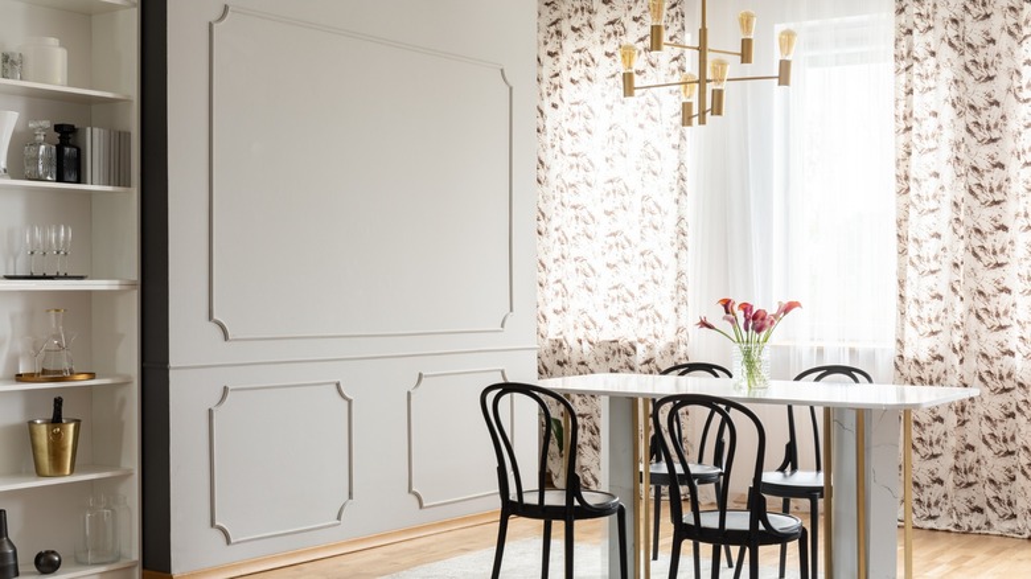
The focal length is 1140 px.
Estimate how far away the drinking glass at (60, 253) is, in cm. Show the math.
Endpoints: (60, 224), (60, 276)
Actual span ≈ 20.1 cm
Span in the image = 276 - 224 = 52 px
Distance from the camera = focal length · actual span / span in the image = 1140 · 20.1 / 52 = 440.7 cm
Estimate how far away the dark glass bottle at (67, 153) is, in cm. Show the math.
Endpoints: (66, 123), (69, 183)
Actual span ≈ 23.4 cm
Span in the image = √((69 - 66)² + (183 - 123)²) = 60 px
Distance from the camera = focal length · actual span / span in the image = 1140 · 23.4 / 60 = 444.6 cm
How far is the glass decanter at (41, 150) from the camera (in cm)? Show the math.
Endpoints: (40, 120), (39, 180)
Actual span ≈ 23.2 cm
Span in the image = √((40 - 39)² + (180 - 120)²) = 60 px
Distance from the camera = focal length · actual span / span in the image = 1140 · 23.2 / 60 = 440.8 cm
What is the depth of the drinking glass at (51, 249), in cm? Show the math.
Endpoints: (49, 225), (51, 275)
Actual span ≈ 19.5 cm
Span in the image = √((51 - 49)² + (275 - 225)²) = 50 px
Distance from the camera = focal length · actual span / span in the image = 1140 · 19.5 / 50 = 444.6 cm
